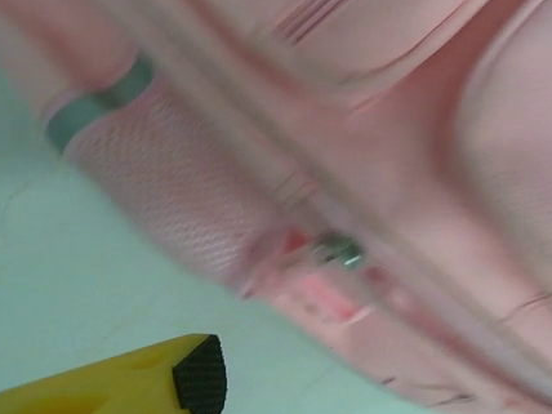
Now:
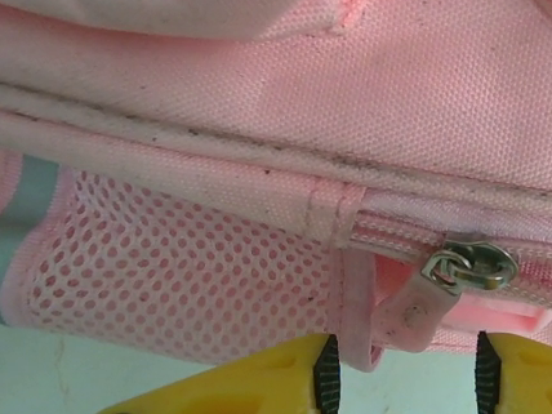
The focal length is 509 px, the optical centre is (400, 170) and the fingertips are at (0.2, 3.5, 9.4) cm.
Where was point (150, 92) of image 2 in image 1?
[249, 87]
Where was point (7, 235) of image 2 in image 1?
[99, 103]
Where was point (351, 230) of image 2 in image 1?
[296, 203]
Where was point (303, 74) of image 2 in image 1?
[320, 121]
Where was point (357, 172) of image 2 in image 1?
[319, 176]
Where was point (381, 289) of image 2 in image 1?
[283, 247]
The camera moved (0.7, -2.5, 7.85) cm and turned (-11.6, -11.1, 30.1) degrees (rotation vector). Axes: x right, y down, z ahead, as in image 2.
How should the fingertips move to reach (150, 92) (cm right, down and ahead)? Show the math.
In image 1: (249, 87)
Lens distortion: small
Corrected for the turn = (249, 87) rotated by (11.6, 11.1, -30.1) degrees = (297, 50)
Parallax in x = 297 − 150 = 147 px
Pixels from centre = 297 − 400 = -103 px
Depth = (focal length × move right − pixels from centre × move ahead) ÷ parallax = (509 × 0.7 − (-103) × 7.85) ÷ 147 = (356.3 − (-808.55)) ÷ 147 = 1164.85 ÷ 147 = 7.9 cm
Right of the camera = (x − centre x) × depth ÷ focal length = (150 − 400) × 7.9 ÷ 509 = -3.9 cm
Down from the camera = (y − centre y) × depth ÷ focal length = (92 − 170) × 7.9 ÷ 509 = -1.2 cm
From the fingertips = (right, down, depth) − fingertips = (-3.9, -1.2, 7.9) − (0.2, 3.5, 9.4) = (-4.1, -4.7, -1.5) cm
If I closed now, would that point be between the fingertips? no
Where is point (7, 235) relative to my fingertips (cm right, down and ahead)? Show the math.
In image 1: (99, 103)
Lens distortion: small
Corrected for the turn = (99, 103) rotated by (11.6, 11.1, -30.1) degrees = (194, 137)
Parallax in x = 194 − 7 = 187 px
Pixels from centre = 194 − 400 = -206 px
Depth = (focal length × move right − pixels from centre × move ahead) ÷ parallax = (509 × 0.7 − (-206) × 7.85) ÷ 187 = (356.3 − (-1617.1)) ÷ 187 = 1973.4 ÷ 187 = 10.6 cm
Right of the camera = (x − centre x) × depth ÷ focal length = (7 − 400) × 10.6 ÷ 509 = -8.2 cm
Down from the camera = (y − centre y) × depth ÷ focal length = (235 − 170) × 10.6 ÷ 509 = 1.4 cm
From the fingertips = (right, down, depth) − fingertips = (-8.2, 1.4, 10.6) − (0.2, 3.5, 9.4) = (-8.4, -2.1, 1.2) cm
If I closed now, would that point be between the fingertips? no
